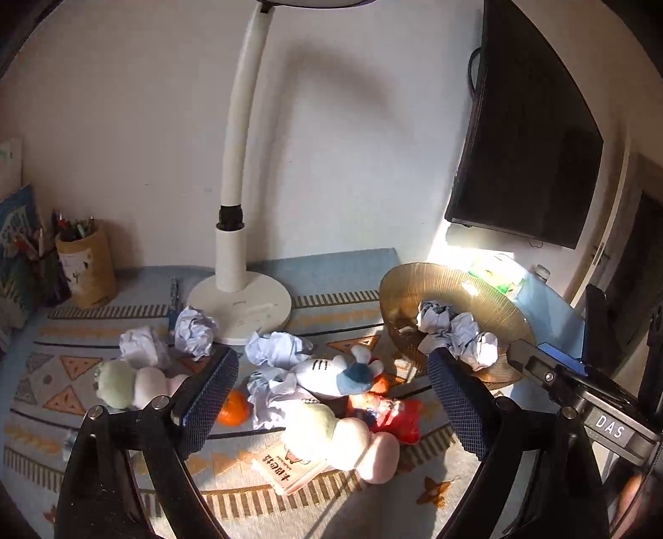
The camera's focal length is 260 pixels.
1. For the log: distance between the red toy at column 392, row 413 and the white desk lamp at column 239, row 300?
Roughly 26.0 cm.
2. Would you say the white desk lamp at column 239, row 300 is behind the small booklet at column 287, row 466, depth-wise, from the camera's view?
Yes.
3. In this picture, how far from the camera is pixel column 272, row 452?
Roughly 18.5 cm.
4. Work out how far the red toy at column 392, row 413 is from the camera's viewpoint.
Roughly 23.4 cm.
